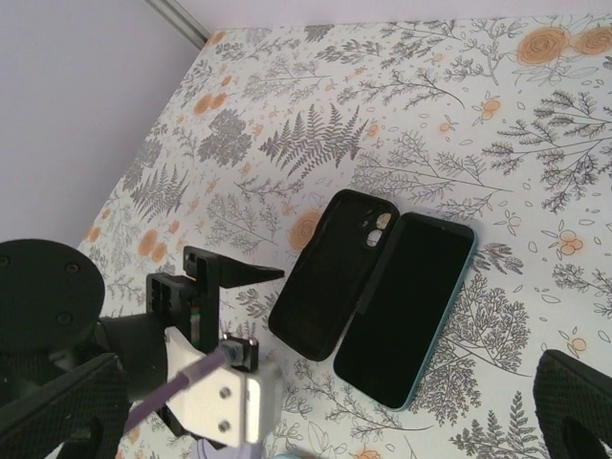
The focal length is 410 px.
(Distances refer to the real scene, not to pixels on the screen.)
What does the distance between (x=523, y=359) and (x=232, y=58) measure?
611mm

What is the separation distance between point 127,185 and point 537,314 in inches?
25.82

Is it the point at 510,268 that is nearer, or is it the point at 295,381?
the point at 510,268

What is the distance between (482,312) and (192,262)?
210mm

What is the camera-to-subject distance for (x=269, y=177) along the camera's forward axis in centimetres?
48.9

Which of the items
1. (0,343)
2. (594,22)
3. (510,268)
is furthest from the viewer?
(594,22)

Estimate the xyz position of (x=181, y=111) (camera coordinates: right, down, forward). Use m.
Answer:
(-0.212, -0.201, 0.711)

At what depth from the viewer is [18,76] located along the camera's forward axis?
65.7 centimetres

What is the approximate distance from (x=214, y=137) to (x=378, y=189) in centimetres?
31.6

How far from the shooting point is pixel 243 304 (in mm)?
429

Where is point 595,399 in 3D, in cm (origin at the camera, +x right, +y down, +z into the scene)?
(5.2, 3.1, 7.1)

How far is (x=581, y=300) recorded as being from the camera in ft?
0.815

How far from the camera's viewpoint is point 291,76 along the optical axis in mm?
551

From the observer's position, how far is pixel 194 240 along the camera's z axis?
0.529 metres

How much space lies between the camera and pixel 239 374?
0.753 feet

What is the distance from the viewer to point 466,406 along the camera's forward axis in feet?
0.865

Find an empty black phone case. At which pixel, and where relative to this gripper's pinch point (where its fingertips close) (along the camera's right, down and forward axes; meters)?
(332,273), offset (0.017, 0.004, 0.275)

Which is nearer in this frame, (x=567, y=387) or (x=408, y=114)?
(x=567, y=387)
